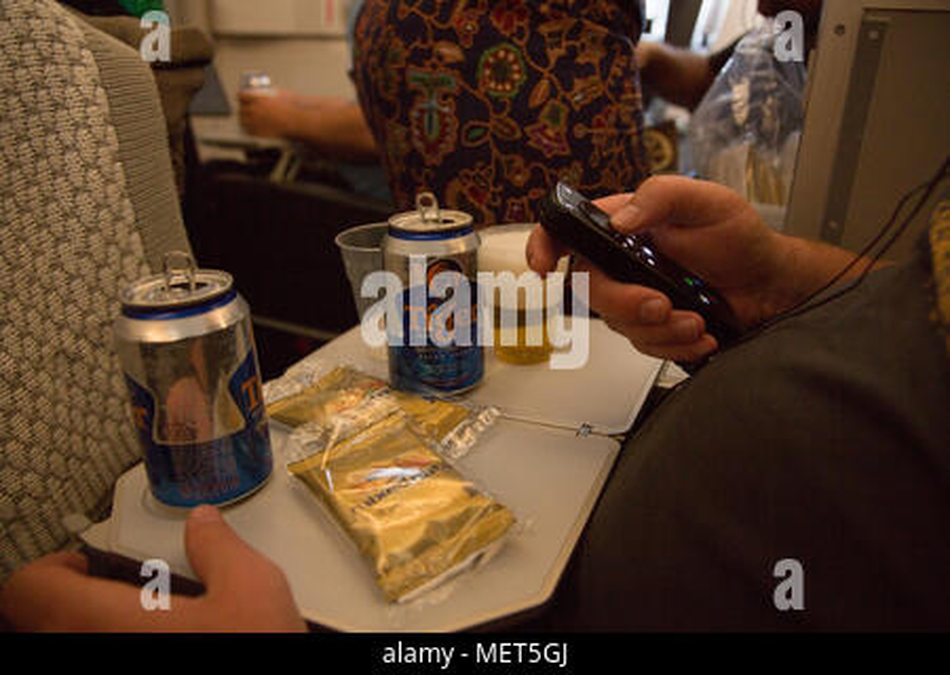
Query: Compute the depth of the beer can seen at (195, 384) in camera coordinates.
(A) 0.396 m
(B) 0.567 m
Result: A
Query: Tell me the actual length of the plastic cup seen at (518, 304).
(A) 0.422 m
(B) 0.093 m
(C) 0.198 m
(D) 0.902 m
Result: B
Query: Work out whether the yellow snack packet seen at (404, 507) or the foil snack wrapper seen at (368, 408) is the more distant one.
(A) the foil snack wrapper
(B) the yellow snack packet
Result: A
